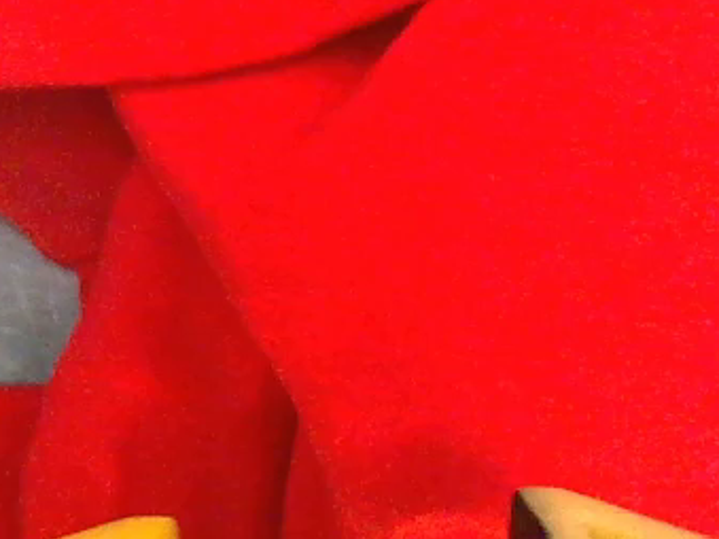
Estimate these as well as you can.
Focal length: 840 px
Q: How much is the distance from the surface at 18,54 to the surface at 202,100?
A: approximately 0.031 meters
Q: I need to know: is the surface at 249,45 over 0.08 meters from the camera?
A: yes
Q: How far into the scene is the surface at 124,457, counting from the camera?
A: approximately 0.130 meters
Q: What distance is the surface at 202,100 from the camera at?
A: approximately 0.132 meters
Q: How far does the camera sit from the surface at 18,54?
A: approximately 0.131 meters
Q: Camera distance of the surface at 147,115?
A: approximately 0.130 meters
Q: Work out how far the surface at 9,75 is from the camera's viewpoint.
A: approximately 0.130 meters
Q: What's the depth to the surface at 174,215?
A: approximately 0.135 meters
